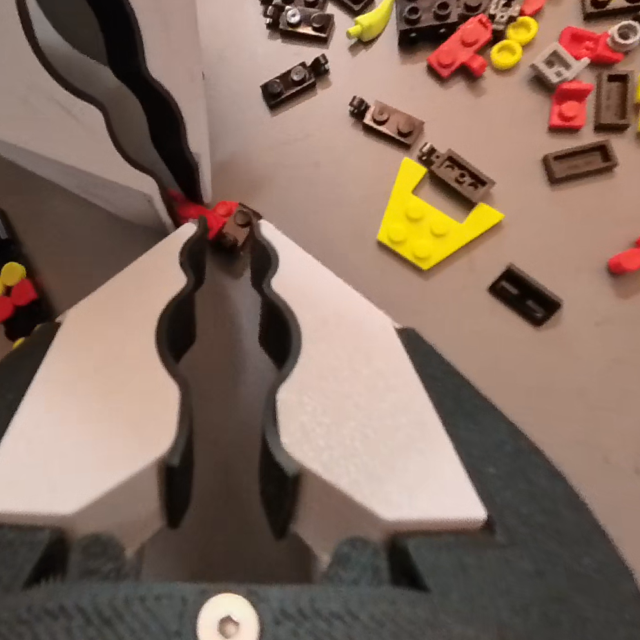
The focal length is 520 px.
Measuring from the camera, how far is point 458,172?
0.152 meters

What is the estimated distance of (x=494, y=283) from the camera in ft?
0.491

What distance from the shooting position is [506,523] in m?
0.071

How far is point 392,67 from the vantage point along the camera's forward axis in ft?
0.519

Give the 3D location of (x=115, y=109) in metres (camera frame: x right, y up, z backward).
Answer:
(-0.071, 0.074, -0.164)

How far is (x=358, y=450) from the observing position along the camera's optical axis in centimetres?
7.6

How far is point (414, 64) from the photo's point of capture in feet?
0.518

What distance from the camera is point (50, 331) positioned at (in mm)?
86

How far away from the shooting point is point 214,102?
16.2 cm

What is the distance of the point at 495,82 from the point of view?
0.156 metres
